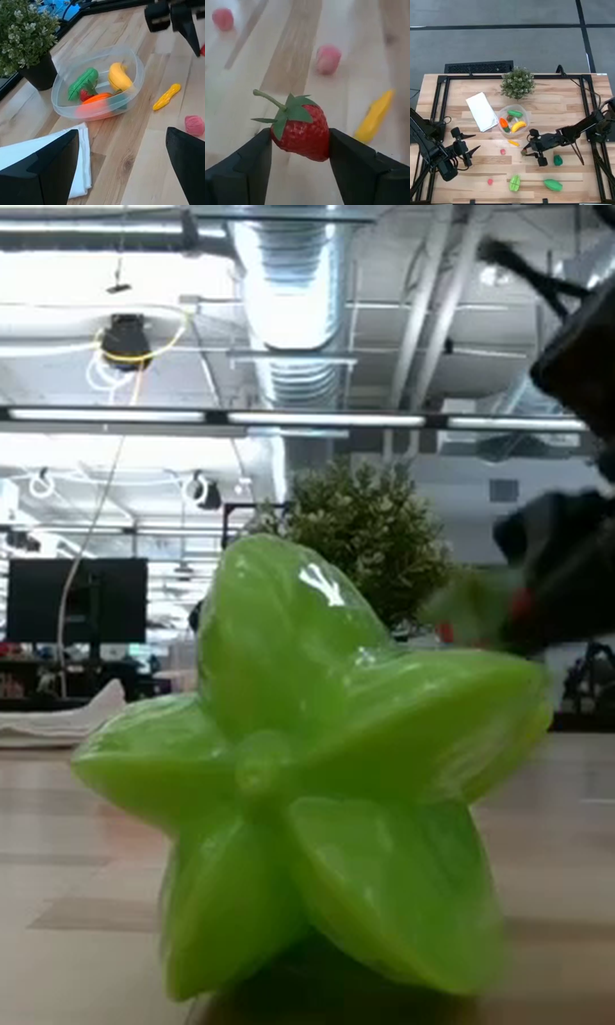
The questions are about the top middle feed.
The red strawberry seen at x=300, y=130: how far above or below the gripper axis, as the wrist camera sees it, in cm? Answer in a sentence. -> In the gripper's frame, the red strawberry seen at x=300, y=130 sits relative to its pointing line, up or down, at 1.1 cm up.
